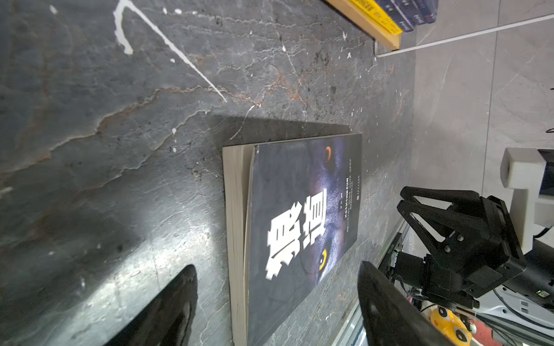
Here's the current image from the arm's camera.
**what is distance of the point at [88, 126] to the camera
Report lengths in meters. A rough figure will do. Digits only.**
0.09

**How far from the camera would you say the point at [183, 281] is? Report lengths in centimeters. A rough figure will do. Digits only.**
8

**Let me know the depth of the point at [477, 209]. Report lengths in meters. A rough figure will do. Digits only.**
0.25

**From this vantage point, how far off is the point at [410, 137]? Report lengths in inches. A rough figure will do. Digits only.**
24

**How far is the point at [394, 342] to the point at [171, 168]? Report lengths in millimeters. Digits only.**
116

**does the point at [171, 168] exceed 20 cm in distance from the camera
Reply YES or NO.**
NO

